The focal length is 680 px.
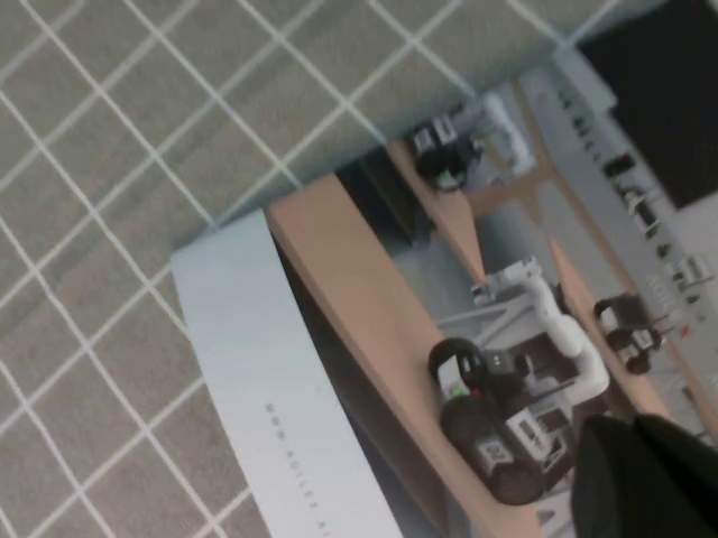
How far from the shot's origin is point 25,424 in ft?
0.99

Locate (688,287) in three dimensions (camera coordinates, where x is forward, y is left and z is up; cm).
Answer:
(23.2, -11.2, -0.1)

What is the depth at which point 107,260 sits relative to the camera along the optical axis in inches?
11.81

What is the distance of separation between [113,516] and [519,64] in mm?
242

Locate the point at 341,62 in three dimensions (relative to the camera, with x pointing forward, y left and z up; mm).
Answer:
(284, 6, 92)

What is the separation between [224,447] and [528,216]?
148 mm

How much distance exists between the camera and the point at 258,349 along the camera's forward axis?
10.53 inches

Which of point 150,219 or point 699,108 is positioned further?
point 150,219

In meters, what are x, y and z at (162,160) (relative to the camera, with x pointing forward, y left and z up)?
(0.300, 0.085, 0.054)

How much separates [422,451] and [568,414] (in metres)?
0.05

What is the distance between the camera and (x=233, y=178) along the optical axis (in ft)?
0.95

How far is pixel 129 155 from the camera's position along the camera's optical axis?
0.994ft

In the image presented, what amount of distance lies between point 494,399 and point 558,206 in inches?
2.90

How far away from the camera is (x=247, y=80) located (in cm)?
29.3

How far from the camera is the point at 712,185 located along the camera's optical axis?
237 millimetres

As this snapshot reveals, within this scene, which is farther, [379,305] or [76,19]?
[76,19]

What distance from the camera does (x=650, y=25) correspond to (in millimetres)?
255

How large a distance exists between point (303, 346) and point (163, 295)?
0.227ft

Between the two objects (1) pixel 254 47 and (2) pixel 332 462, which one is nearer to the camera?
(2) pixel 332 462

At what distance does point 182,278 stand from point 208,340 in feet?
0.10

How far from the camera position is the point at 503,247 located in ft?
0.82
